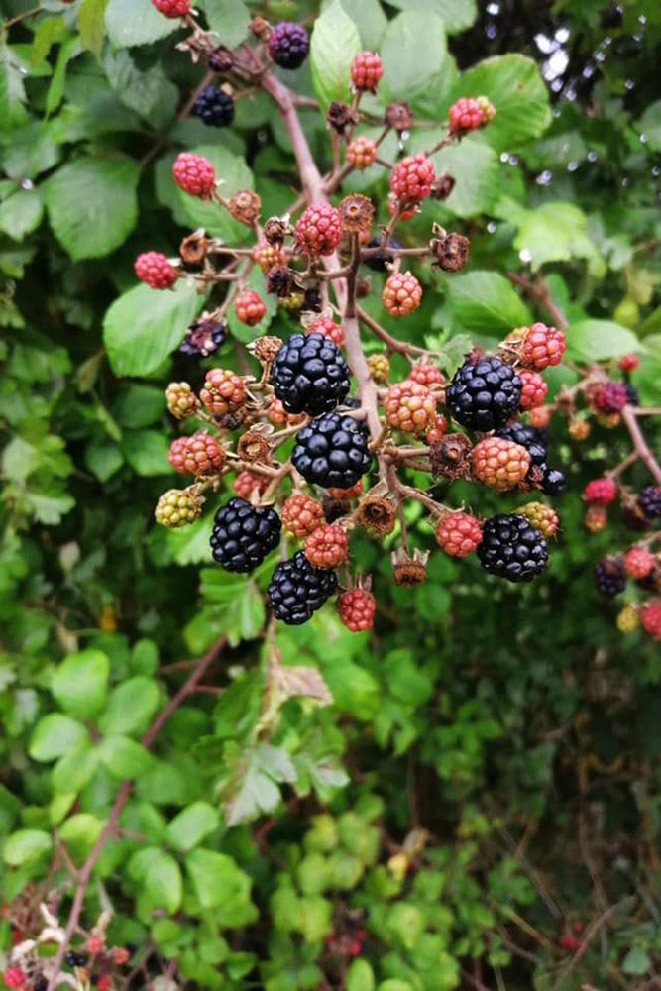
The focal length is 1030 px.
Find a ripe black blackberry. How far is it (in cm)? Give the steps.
Pixel: (310, 375)
Edges: (297, 334), (321, 412)
Span in the image = √((321 - 297)² + (412 - 334)²) = 82 px
True span ≈ 1.7 cm
Depth = focal length × true span / span in the image = 1030 × 1.7 / 82 = 21.4 cm
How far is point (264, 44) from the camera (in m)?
0.310
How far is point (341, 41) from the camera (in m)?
0.275
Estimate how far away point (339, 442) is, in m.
0.213
